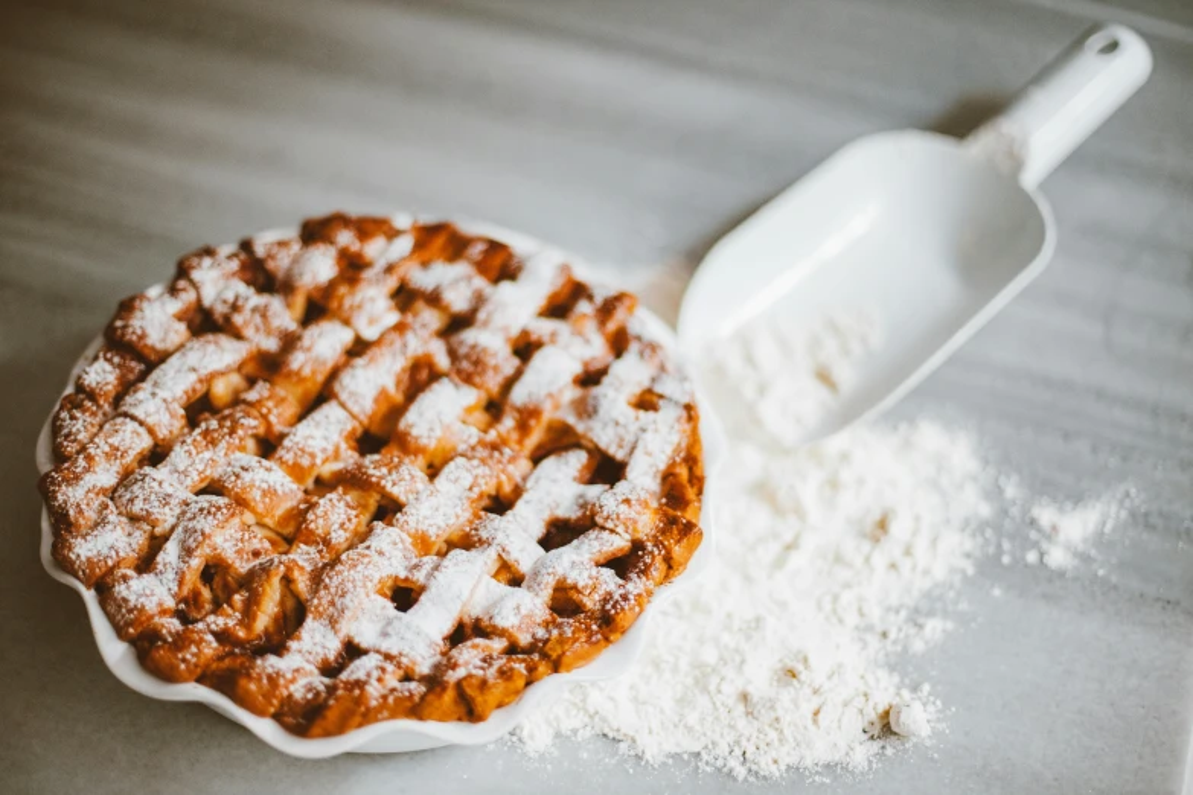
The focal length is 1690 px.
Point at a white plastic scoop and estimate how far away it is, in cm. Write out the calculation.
Pixel: (916, 230)
Edge pixels: (706, 386), (1149, 70)
Size in the image = sqrt((1149 - 706)**2 + (386 - 70)**2) = 544 px
True size ~ 26.1 cm
Depth = focal length * true size / size in the image = 1690 * 26.1 / 544 = 81.1 cm
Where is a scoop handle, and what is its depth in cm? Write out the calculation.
Pixel: (1065, 102)
Edge pixels: (995, 160), (1140, 37)
Size in the image = sqrt((1140 - 995)**2 + (160 - 37)**2) = 190 px
True size ~ 9.3 cm
Depth = focal length * true size / size in the image = 1690 * 9.3 / 190 = 82.7 cm
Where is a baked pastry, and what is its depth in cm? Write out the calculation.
Pixel: (374, 471)
Edge pixels: (40, 485), (698, 457)
Size in the image = sqrt((698 - 40)**2 + (485 - 457)**2) = 659 px
True size ~ 24.4 cm
Depth = focal length * true size / size in the image = 1690 * 24.4 / 659 = 62.6 cm
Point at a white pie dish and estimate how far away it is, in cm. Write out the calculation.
Pixel: (390, 728)
Edge pixels: (110, 667), (707, 539)
Size in the image = sqrt((707 - 110)**2 + (667 - 539)**2) = 611 px
True size ~ 21.0 cm
Depth = focal length * true size / size in the image = 1690 * 21.0 / 611 = 58.1 cm
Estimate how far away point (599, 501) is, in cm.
62.1
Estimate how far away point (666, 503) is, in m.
0.634
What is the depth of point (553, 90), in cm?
91.2
